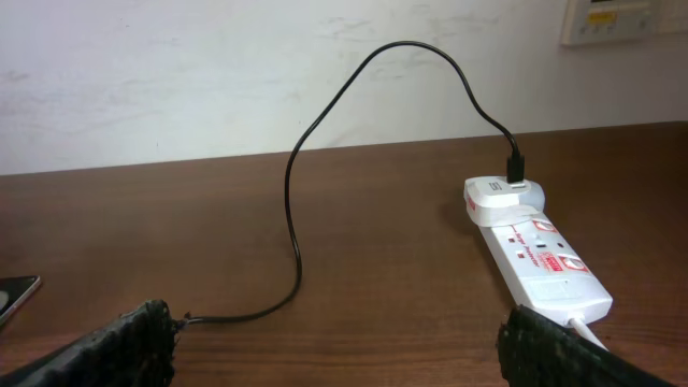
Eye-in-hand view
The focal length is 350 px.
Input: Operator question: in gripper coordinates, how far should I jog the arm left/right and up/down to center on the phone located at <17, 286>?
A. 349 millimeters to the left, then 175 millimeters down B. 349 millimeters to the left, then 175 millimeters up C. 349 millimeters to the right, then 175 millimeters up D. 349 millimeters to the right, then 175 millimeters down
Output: A
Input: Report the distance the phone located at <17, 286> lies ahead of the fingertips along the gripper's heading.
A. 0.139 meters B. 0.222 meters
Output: B
